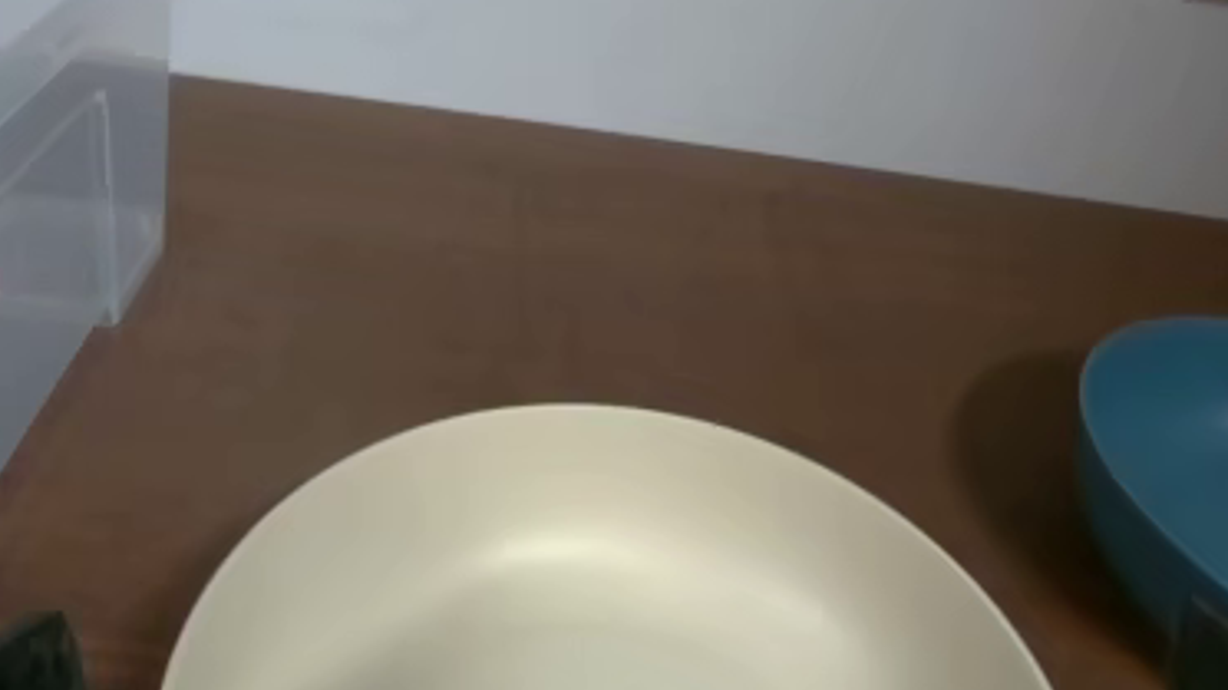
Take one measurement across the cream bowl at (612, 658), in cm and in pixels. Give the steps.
Actual span ~ 20.3 cm
Opposite edges: (179, 638), (1018, 638)
Apparent span = 1018 - 179 = 839 px
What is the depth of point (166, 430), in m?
0.36
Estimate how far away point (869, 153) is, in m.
0.64
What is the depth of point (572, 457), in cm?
32.2
